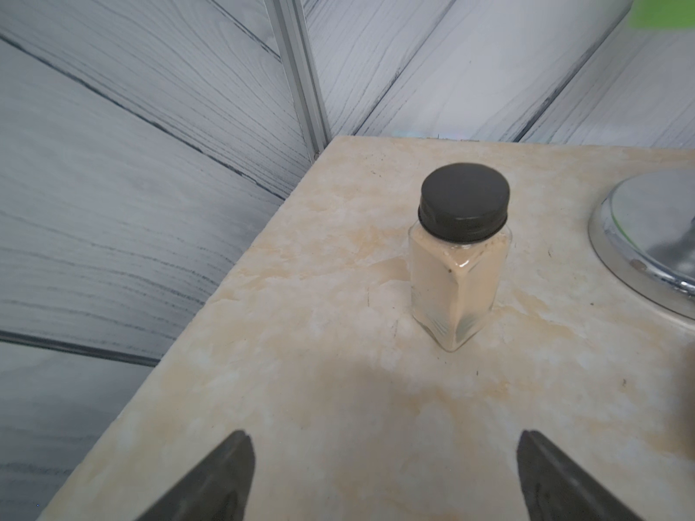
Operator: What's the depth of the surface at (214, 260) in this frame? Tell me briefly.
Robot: Roughly 333 mm.
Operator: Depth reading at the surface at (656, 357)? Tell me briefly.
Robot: The camera is 161 mm from the surface at (656, 357).
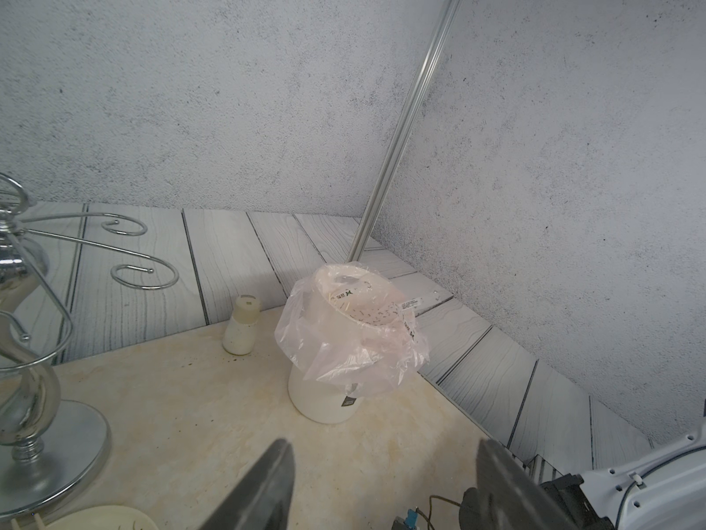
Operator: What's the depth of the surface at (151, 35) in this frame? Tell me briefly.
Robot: Roughly 413 mm.
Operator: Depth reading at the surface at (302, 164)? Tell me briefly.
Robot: The camera is 676 mm from the surface at (302, 164).
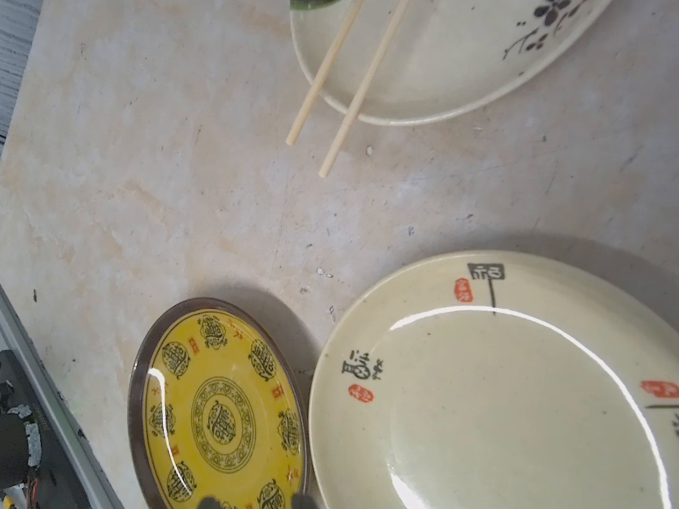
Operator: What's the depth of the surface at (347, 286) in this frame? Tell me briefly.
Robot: Roughly 232 mm.
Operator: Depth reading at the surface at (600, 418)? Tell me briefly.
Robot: The camera is 177 mm from the surface at (600, 418).
